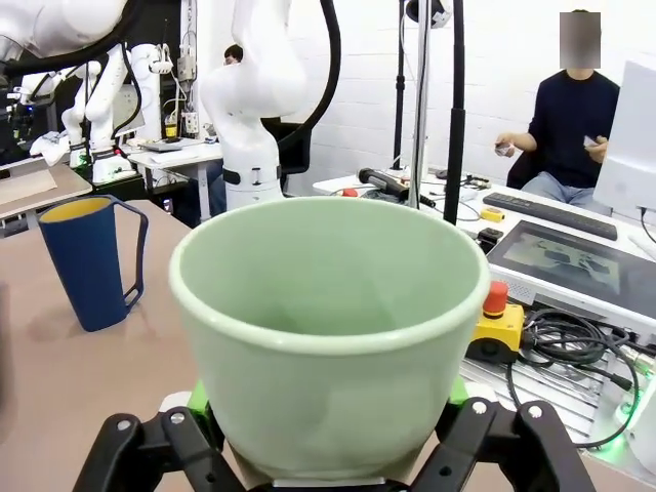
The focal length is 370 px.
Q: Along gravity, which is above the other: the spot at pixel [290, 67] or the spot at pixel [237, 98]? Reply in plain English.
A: It's the spot at pixel [290, 67].
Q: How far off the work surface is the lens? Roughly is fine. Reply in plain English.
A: The camera is at 8 inches.
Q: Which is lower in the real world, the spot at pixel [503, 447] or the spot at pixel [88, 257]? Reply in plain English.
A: The spot at pixel [88, 257] is lower.
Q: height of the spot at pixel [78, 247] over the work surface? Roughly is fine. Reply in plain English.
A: Its height is 4 inches.
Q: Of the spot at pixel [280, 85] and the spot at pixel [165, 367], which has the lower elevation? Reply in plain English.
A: The spot at pixel [165, 367] is lower.
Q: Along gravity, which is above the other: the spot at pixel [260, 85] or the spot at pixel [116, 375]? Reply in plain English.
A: The spot at pixel [260, 85] is higher.
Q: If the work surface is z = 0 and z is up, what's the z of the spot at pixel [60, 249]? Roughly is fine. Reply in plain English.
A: Its height is 4 inches.
